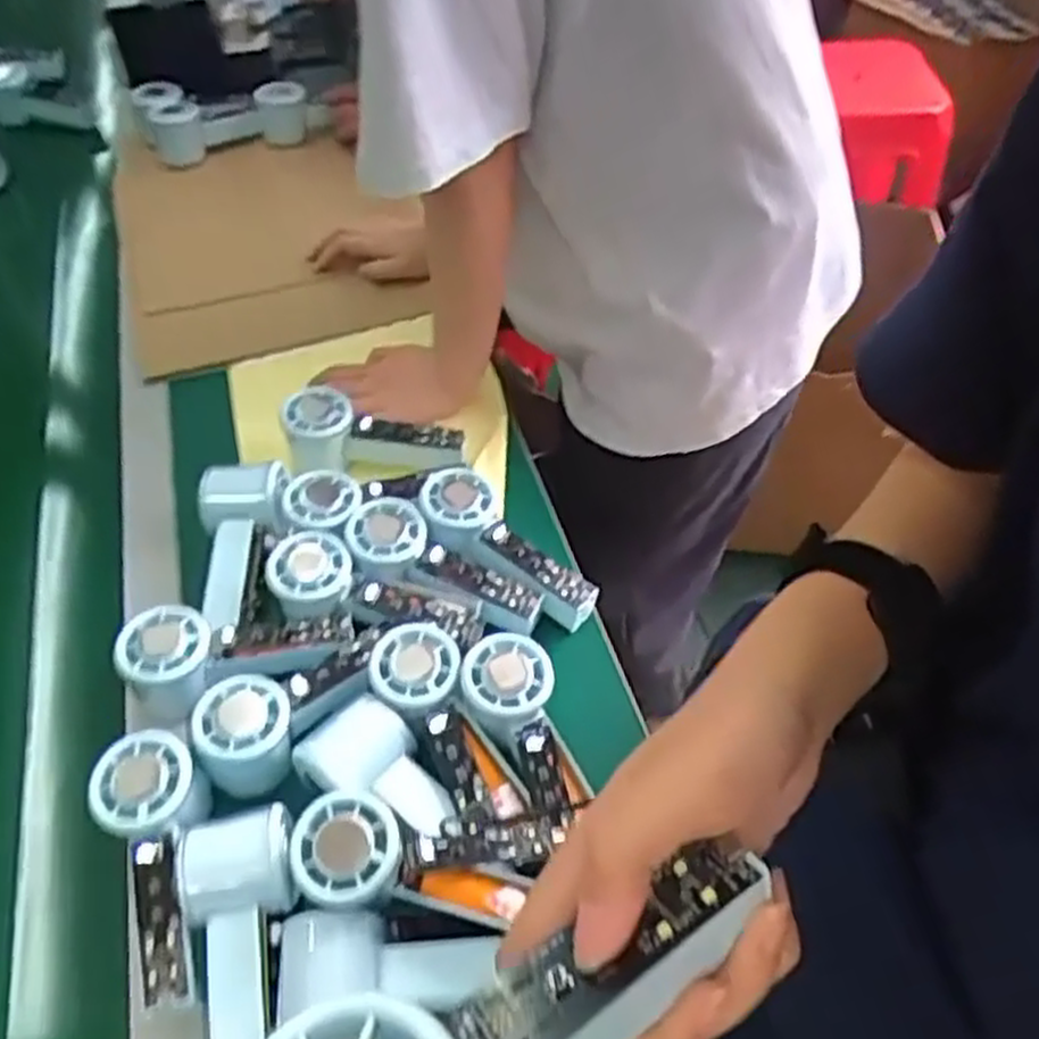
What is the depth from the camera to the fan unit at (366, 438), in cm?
74.6
